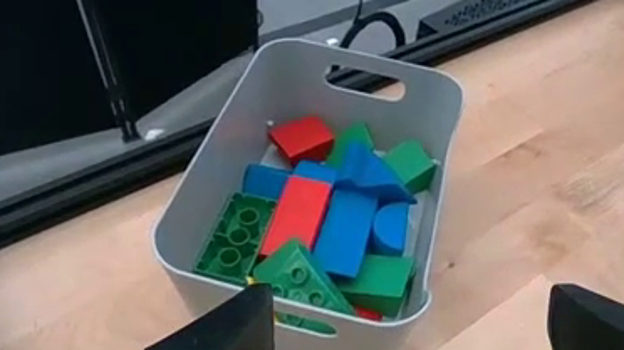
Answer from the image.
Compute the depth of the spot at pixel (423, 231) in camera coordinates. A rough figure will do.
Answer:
Around 0.35 metres
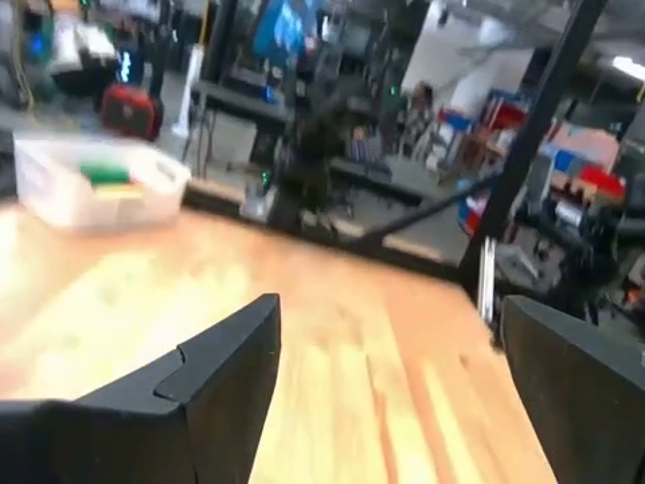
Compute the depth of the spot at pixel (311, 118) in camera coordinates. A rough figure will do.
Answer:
Around 0.58 metres
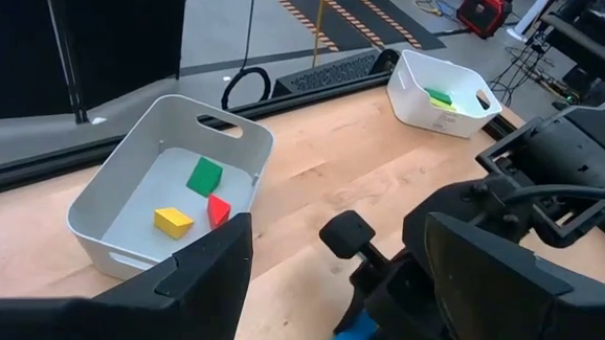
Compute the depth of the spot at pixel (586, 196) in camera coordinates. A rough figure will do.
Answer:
Around 0.21 metres
